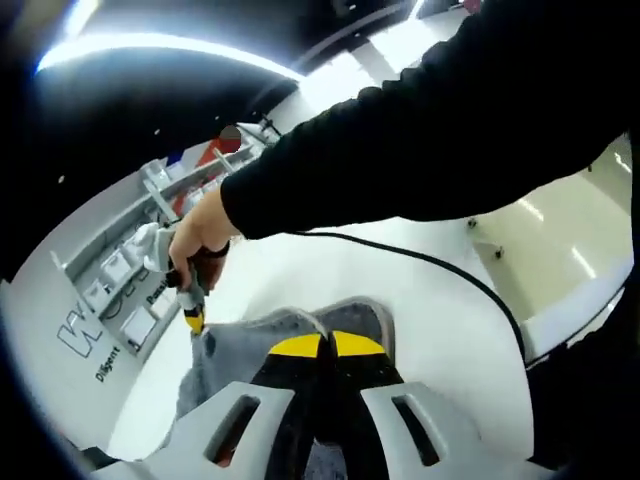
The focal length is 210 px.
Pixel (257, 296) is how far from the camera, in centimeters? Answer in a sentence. In camera coordinates, pixel (257, 296) has a depth of 39.3 cm.
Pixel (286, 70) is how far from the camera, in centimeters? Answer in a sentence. In camera coordinates, pixel (286, 70) has a depth of 323.7 cm.
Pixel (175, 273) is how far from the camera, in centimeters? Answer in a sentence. In camera coordinates, pixel (175, 273) has a depth of 23.0 cm.
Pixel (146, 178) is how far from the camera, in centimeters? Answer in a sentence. In camera coordinates, pixel (146, 178) has a depth of 193.7 cm.
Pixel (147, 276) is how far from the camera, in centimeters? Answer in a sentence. In camera coordinates, pixel (147, 276) has a depth of 201.1 cm.
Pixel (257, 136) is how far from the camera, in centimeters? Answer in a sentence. In camera coordinates, pixel (257, 136) has a depth of 164.4 cm.
